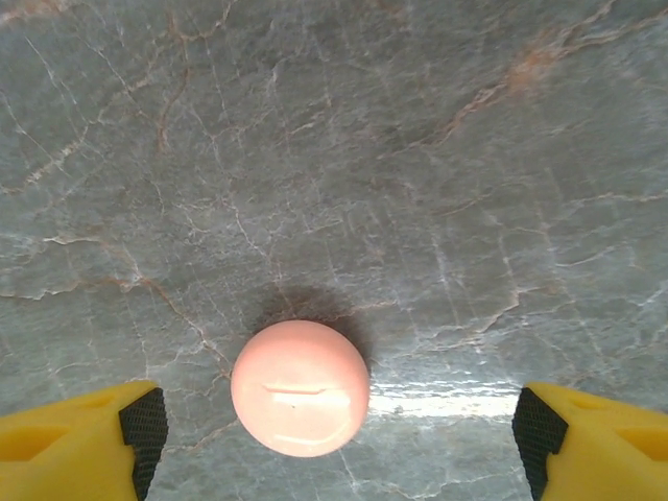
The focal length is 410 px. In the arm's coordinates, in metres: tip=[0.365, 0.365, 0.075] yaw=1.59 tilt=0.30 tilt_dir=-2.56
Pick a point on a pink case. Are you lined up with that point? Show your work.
Pink case: pixel (300, 388)
Where the gripper would land: (364, 313)
Error right in the picture ≈ -0.019 m
Error up in the picture ≈ -0.020 m
Picture right, in the arm's axes = (cos(yaw), sin(yaw)) = (cos(1.59), sin(1.59)) = (-0.019, 1.000)
Picture up, in the arm's axes = (-sin(yaw), cos(yaw)) = (-1.000, -0.019)
Move = error right × picture right + error up × picture up = -0.019 × (-0.019, 1.000) + (-0.020) × (-1.000, -0.019) = (0.020, -0.019) m
Target = tip + move = (0.365, 0.365) + (0.020, -0.019) = (0.385, 0.346) m
Length of the move = √(0.020² + (-0.019)²) = 0.028 m
Lined up (within 0.02 m)? 0.028 ≥ 0.02, so no
